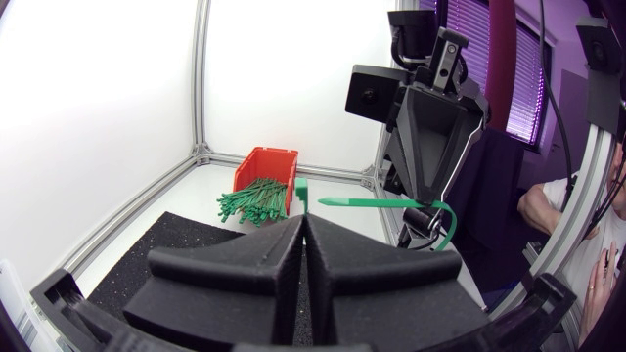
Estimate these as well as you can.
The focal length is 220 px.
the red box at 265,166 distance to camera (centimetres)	72.4
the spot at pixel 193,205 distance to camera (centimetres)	57.7
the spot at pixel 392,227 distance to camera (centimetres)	51.9
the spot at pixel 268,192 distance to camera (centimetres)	59.9
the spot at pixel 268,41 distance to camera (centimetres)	68.5
